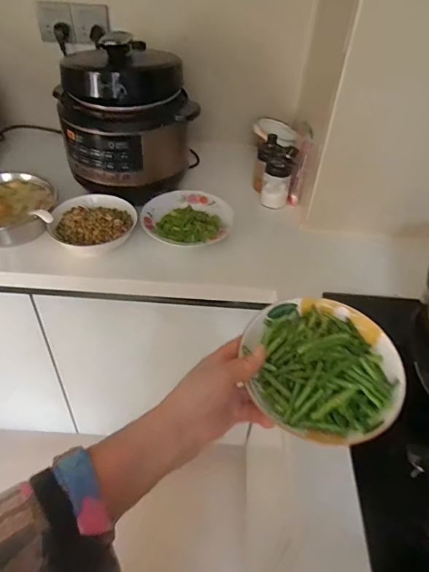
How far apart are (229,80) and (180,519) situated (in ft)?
4.22

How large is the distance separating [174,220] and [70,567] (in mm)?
663

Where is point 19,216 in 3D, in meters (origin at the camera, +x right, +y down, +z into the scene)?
(-0.400, -0.143, 0.882)

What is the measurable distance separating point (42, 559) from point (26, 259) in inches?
28.48

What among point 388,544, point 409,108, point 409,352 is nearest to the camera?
point 388,544

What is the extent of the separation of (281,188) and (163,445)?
721 millimetres

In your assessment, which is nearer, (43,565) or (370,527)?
(43,565)

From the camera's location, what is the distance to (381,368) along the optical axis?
0.47 meters

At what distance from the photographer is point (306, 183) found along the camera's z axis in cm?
99.4

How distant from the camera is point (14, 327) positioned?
142.0cm

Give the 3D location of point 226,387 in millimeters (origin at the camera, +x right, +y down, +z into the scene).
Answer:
(12, 101, 431)

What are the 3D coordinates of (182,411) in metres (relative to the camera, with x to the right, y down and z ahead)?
(-0.030, 0.119, 0.408)

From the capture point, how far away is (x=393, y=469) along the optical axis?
58.5cm

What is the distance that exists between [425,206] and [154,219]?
62.2 cm

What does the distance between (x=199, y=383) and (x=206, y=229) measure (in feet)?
1.75

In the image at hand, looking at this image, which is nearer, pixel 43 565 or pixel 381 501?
pixel 43 565

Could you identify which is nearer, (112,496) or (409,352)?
(112,496)

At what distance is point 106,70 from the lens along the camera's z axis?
0.85m

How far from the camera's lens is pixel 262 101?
1239 millimetres

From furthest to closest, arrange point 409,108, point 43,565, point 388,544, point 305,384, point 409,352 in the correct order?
1. point 409,108
2. point 409,352
3. point 388,544
4. point 305,384
5. point 43,565

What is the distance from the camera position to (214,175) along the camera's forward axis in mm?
1318

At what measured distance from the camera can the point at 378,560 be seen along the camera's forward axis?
0.51 m

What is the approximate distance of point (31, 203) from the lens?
0.93 metres
